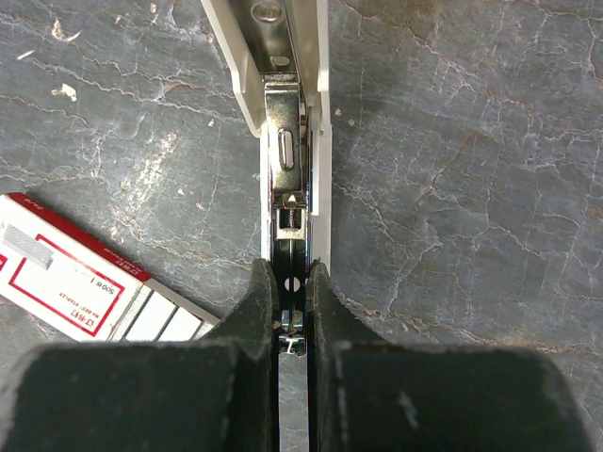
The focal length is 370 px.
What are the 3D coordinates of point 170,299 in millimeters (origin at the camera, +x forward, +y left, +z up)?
(162, 57, -32)

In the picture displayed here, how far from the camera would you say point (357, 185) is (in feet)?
0.537

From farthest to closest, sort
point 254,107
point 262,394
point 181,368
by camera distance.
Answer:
point 254,107 > point 262,394 > point 181,368

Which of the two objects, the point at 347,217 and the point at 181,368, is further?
the point at 347,217

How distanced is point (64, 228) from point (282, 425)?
13.4cm

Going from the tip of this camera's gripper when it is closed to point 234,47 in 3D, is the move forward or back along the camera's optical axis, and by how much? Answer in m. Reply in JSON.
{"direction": "back", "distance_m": 0.053}

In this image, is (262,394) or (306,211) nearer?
(262,394)

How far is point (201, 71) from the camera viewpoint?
0.158 meters

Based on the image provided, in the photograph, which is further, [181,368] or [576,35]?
[576,35]

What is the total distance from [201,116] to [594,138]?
6.84 inches

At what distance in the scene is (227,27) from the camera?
91mm

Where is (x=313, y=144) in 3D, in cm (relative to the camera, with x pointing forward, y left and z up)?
(13.0, -0.5, 2.9)

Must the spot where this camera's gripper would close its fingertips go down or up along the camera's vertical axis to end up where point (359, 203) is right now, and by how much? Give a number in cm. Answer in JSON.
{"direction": "up", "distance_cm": 2.8}

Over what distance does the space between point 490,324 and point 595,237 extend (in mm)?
62

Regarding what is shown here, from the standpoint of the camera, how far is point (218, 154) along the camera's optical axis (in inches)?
6.37

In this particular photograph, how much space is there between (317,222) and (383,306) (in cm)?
5.8

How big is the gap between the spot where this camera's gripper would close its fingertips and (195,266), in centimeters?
4.9

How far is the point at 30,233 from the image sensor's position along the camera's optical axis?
0.502 ft

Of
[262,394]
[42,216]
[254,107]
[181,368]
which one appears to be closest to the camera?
[181,368]

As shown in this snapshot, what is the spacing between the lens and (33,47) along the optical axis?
0.513ft

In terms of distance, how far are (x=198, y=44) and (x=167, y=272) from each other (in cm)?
10.1

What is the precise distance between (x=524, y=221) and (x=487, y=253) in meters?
0.022

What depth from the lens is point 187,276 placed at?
0.168 metres

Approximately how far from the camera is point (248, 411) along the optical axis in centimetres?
5.7

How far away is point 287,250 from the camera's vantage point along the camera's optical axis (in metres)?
0.140

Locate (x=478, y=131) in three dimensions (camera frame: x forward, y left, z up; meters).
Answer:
(0.161, -0.078, 0.042)

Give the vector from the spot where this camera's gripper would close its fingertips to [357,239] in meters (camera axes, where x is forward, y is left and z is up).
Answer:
(0.017, -0.028, 0.012)
